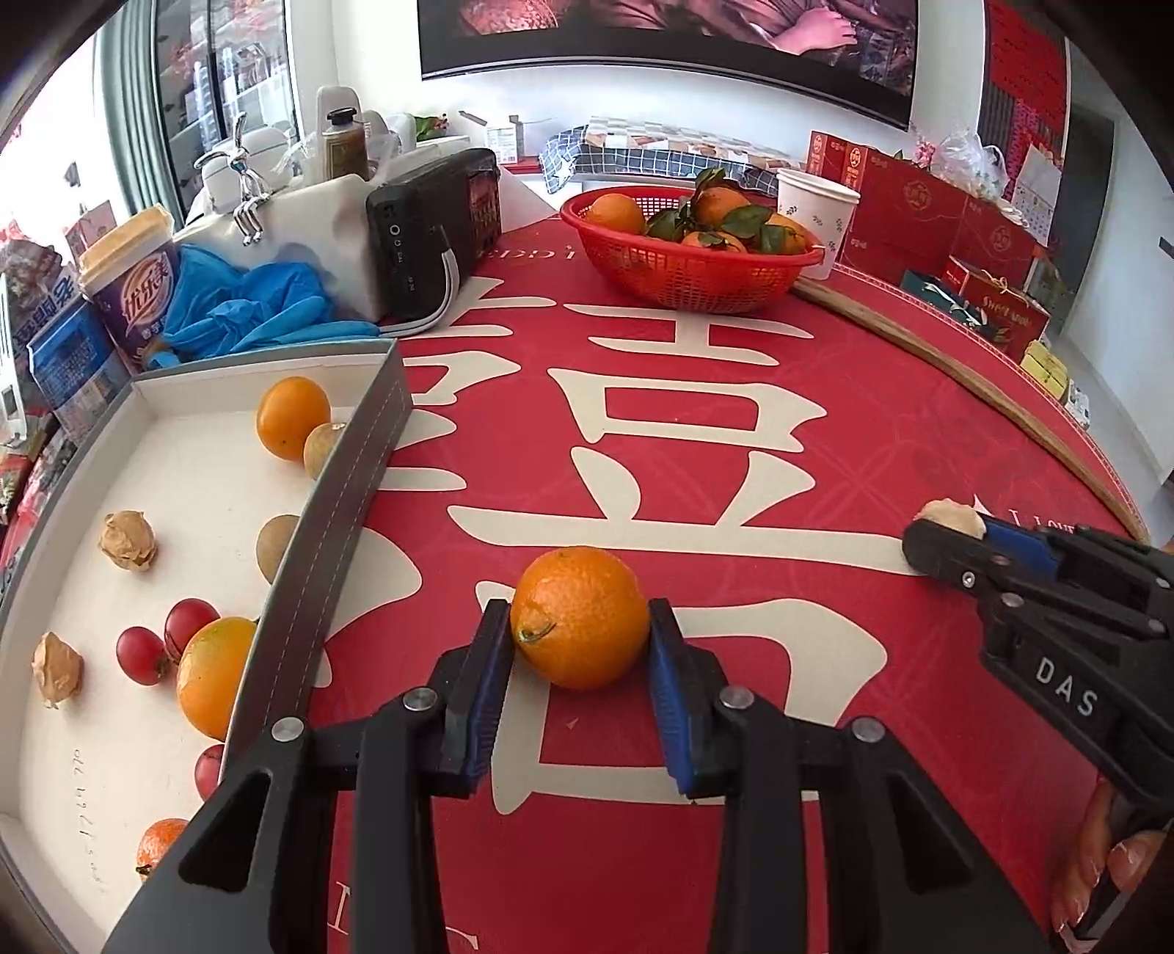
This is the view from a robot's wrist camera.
From the white tray at (345,500), which vertical direction in the image leads to the paper cup? Say up or down.
Answer: up
To place the white tray at (345,500) at the paper cup, which direction across the image would it travel, left or right?
Answer: right
The direction from the white tray at (345,500) to the black radio in the image: down or up?
Answer: up
To put the black radio where the paper cup is, should it go right or left in the photo?
Answer: right
Measured from the camera's view, what's the offset of the orange at (580,615) from the black radio at (434,228) in left/right, up/down and forward/back?
Answer: 73 millimetres to the right; 164 millimetres down; 97 millimetres back
Given a 60 millimetres finger opening, is the orange at (580,615) too wide?
Answer: no
Is the white tray at (345,500) farther from the camera than the paper cup? Answer farther if so, closer if not.
Answer: closer
